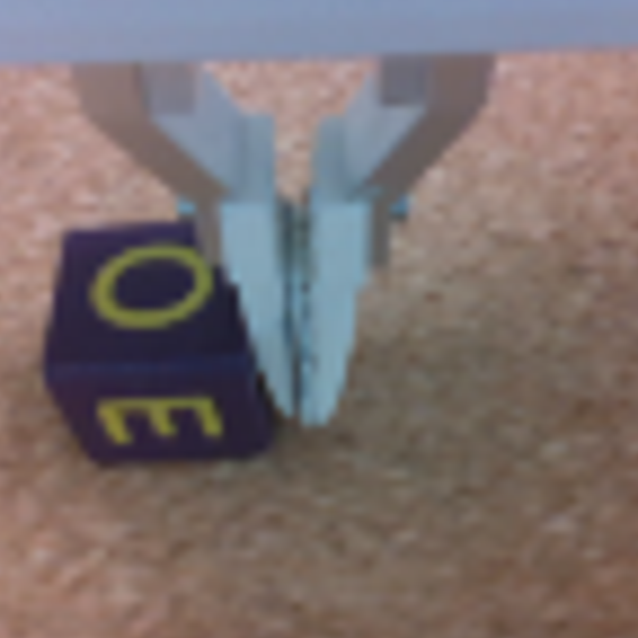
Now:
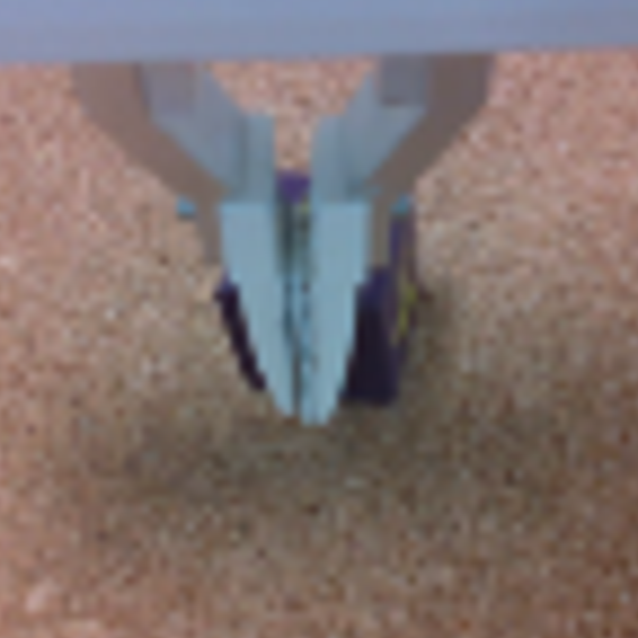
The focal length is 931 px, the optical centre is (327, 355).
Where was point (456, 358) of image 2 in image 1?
out of view
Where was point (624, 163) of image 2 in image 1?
out of view
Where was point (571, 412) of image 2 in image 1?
out of view
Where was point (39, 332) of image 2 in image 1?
out of view
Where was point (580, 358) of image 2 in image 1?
out of view
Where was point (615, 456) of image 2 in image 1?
out of view
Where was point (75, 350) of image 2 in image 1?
out of view
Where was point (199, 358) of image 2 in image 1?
out of view
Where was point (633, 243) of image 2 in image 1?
out of view
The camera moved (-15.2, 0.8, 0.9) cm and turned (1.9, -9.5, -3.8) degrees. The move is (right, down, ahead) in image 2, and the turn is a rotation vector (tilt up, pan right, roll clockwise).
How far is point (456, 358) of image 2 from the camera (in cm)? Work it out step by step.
Match in image 1: out of view, so can't triangulate
Depth: about 21.3 cm
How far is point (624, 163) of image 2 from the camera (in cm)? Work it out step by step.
Match in image 1: out of view, so can't triangulate
Depth: about 24.4 cm
